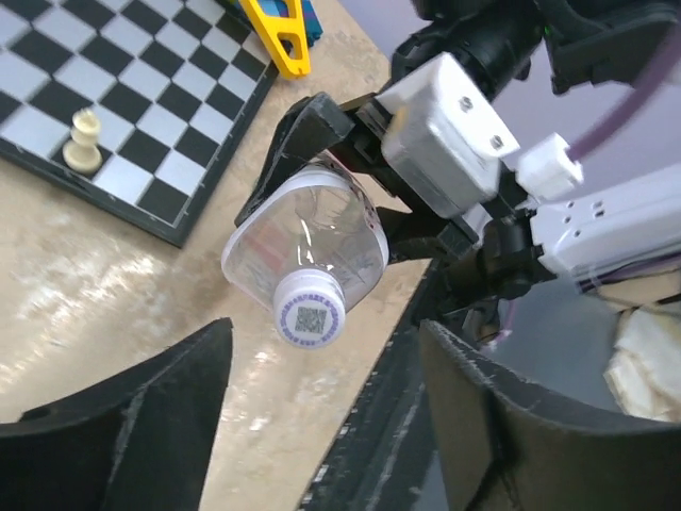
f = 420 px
Taking the point where the gripper's fingers meet when closed as the origin, give the x, y, z location of the pawn in centimeters along the camera axes, x right, y down, z forward.
[-20.1, -10.7, 17.5]
Tell me where the bottle is, measured from the fingertips: x, y, z in centimeters, camera axes x right, y down, z forward.
[-1.0, -2.6, 5.2]
